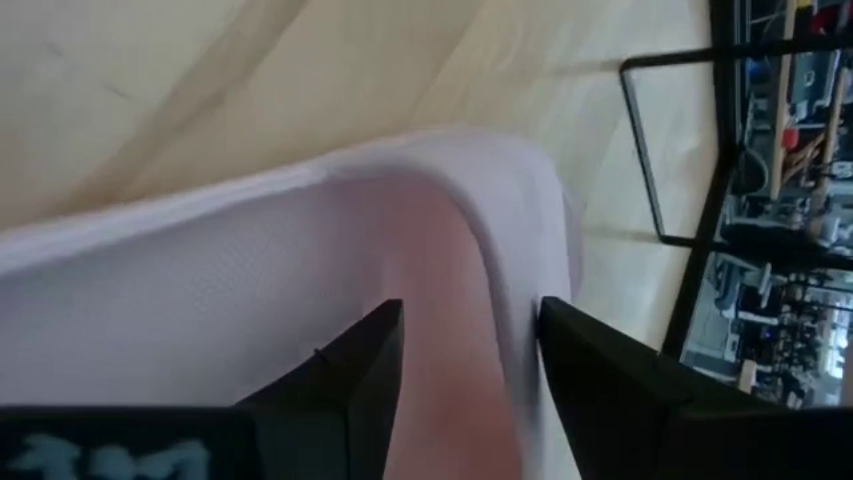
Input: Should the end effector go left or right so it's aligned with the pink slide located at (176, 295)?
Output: I'm going with left.
